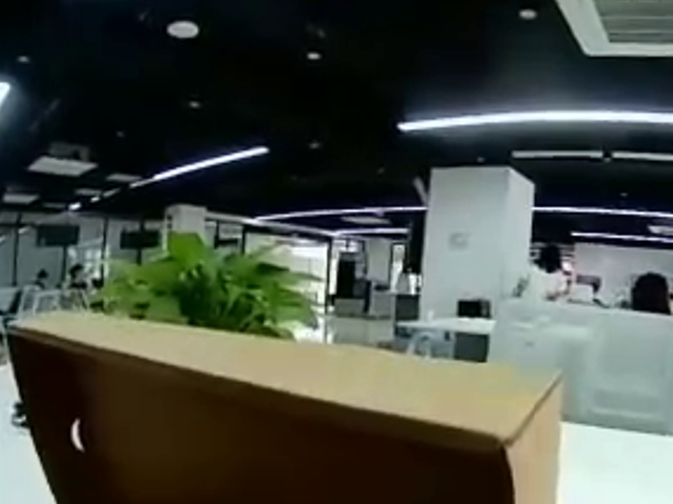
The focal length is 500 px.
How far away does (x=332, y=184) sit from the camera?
5492 millimetres

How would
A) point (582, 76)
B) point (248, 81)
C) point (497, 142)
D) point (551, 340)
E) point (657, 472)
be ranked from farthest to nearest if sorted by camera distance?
point (497, 142), point (248, 81), point (582, 76), point (551, 340), point (657, 472)

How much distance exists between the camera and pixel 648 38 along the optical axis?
85.47 inches

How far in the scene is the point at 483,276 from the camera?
16.710 feet

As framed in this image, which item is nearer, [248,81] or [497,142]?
[248,81]

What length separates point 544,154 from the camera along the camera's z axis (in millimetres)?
4727

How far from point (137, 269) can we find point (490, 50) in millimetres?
2944

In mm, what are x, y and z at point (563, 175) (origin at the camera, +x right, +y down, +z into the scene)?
(2237, -844, 4642)

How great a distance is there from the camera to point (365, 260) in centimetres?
517.6

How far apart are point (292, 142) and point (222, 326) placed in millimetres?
4563

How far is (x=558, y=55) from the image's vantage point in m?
2.869

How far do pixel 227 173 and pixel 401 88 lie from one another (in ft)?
8.794

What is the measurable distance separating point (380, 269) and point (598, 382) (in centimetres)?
421.3

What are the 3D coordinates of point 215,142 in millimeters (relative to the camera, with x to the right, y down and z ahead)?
(-1353, -1181, 5156)

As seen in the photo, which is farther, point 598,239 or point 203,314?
point 598,239

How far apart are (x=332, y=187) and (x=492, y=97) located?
218.6 centimetres

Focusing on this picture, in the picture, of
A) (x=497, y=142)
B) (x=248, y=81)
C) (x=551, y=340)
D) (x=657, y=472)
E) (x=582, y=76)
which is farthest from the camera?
(x=497, y=142)

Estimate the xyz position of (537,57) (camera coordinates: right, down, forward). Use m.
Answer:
(1.218, -1.356, 2.968)

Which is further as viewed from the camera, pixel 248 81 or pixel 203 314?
pixel 248 81

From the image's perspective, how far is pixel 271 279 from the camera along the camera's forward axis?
0.758 meters

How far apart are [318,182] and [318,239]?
2.100ft

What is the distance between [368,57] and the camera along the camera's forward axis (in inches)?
134.17

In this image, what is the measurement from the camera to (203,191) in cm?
593.6
